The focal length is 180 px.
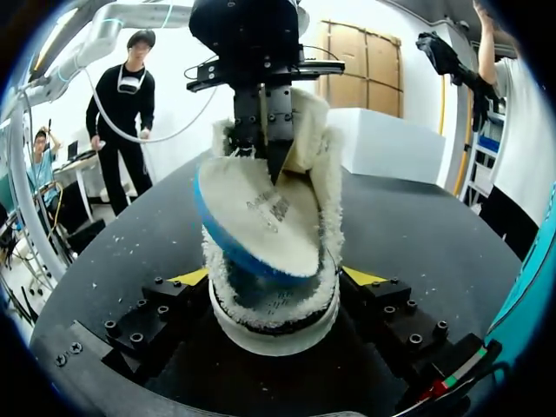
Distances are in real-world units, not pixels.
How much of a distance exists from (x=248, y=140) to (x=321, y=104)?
0.216ft

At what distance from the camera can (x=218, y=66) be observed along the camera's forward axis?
11.2cm

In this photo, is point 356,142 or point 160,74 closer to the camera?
point 356,142

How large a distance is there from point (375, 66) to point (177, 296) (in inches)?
70.52

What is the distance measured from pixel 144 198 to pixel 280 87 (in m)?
0.249

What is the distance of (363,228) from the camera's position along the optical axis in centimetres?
18.6

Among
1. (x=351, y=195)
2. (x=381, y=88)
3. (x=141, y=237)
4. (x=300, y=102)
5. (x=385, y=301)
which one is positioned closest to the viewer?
(x=385, y=301)

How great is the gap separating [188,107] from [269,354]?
1.757 metres

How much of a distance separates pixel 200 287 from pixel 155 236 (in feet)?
0.375

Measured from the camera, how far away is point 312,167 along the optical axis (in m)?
0.138

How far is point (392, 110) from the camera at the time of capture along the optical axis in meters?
1.213

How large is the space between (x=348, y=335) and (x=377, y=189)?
0.273 meters

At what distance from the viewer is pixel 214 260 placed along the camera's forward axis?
0.075 metres

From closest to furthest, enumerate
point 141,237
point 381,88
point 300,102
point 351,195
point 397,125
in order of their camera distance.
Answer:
1. point 300,102
2. point 141,237
3. point 351,195
4. point 397,125
5. point 381,88

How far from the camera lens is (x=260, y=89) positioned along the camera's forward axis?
0.423 ft

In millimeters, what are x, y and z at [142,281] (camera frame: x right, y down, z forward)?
(-106, 59, 106)

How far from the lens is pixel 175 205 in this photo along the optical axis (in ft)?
0.709

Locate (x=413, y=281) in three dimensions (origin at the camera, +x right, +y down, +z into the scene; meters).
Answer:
(0.116, 0.064, 0.115)

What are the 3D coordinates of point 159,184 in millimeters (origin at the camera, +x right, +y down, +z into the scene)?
(-213, -38, 281)

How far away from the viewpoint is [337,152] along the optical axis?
0.112 metres

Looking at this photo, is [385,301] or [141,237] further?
[141,237]

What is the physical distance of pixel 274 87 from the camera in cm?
12.3

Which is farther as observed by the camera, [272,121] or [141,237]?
[141,237]
